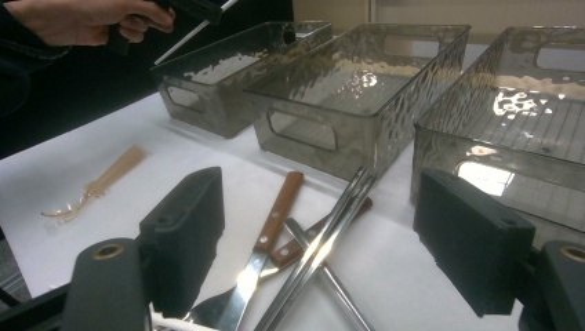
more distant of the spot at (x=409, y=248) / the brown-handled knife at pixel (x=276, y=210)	the brown-handled knife at pixel (x=276, y=210)
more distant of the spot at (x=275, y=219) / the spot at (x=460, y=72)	the spot at (x=460, y=72)
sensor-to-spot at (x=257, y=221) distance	27 centimeters
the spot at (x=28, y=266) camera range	27 centimeters
